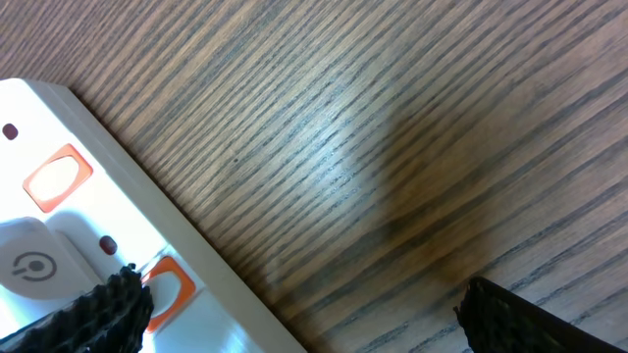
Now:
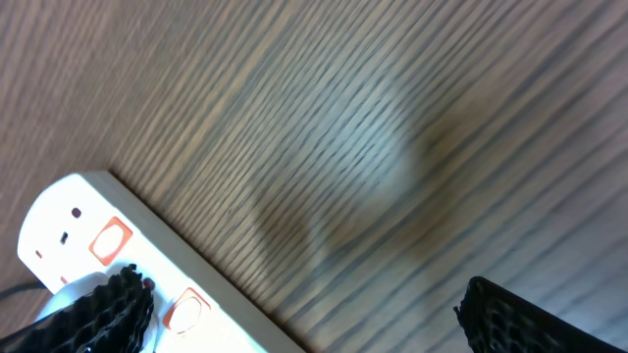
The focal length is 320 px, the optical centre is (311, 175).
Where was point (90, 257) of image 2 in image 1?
[26, 197]
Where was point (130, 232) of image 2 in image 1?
[90, 170]
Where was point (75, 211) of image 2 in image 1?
[8, 128]
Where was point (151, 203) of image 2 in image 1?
[125, 138]
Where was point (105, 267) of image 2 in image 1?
[46, 214]
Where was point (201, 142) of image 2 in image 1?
[209, 61]
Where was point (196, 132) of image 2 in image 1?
[204, 47]
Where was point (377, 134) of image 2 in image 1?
[464, 75]
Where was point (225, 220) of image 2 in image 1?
[226, 172]
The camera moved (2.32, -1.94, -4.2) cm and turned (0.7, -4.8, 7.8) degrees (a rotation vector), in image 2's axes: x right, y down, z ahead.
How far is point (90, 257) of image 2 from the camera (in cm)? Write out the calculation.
Same point in image 1: (26, 197)
Lens distortion: small
Corrected for the turn = (26, 197) rotated by (-0.7, 4.8, -7.8) degrees = (76, 234)
Parallax in y = 234 - 257 = -23 px
Pixels from centre = 234 - 175 = 59 px
Depth = (focal length · move down - pixels from centre · move ahead) / parallax = (320 · (-1.94) - 59 · (-4.2)) / (-23) = (-620.8 - (-247.8)) / (-23) = -373 / (-23) = 16.2 cm
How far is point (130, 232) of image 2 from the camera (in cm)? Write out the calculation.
Same point in image 1: (90, 170)
Lens distortion: small
Corrected for the turn = (90, 170) rotated by (-0.7, 4.8, -7.8) degrees = (129, 201)
Parallax in y = 201 - 232 = -31 px
Pixels from centre = 201 - 175 = 26 px
Depth = (focal length · move down - pixels from centre · move ahead) / parallax = (320 · (-1.94) - 26 · (-4.2)) / (-31) = (-620.8 - (-109.2)) / (-31) = -511.6 / (-31) = 16.5 cm
